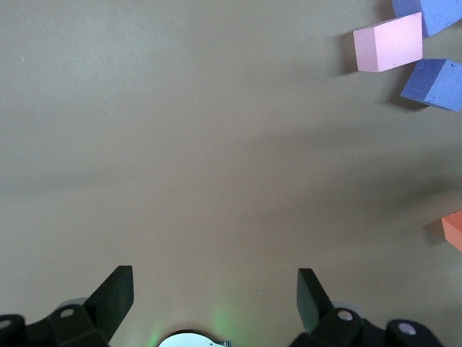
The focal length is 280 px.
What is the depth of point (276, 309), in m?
0.644
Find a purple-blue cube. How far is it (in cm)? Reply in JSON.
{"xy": [434, 84], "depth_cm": 40.7}
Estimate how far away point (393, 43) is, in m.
0.380
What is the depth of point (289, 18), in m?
0.413
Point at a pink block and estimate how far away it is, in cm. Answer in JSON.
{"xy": [387, 45], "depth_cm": 38.1}
